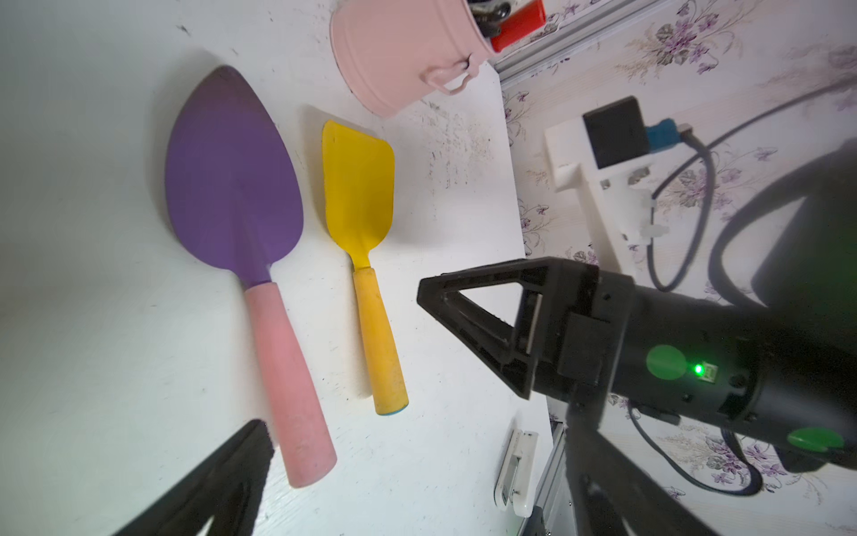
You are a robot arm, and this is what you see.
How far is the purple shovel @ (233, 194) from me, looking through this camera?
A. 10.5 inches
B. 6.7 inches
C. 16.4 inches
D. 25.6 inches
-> B.
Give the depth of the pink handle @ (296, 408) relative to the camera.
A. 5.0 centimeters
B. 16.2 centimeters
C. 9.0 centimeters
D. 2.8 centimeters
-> B.
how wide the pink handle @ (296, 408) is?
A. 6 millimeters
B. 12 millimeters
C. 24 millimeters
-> C.
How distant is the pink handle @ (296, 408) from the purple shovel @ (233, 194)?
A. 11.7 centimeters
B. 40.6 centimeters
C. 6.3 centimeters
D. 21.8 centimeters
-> A.
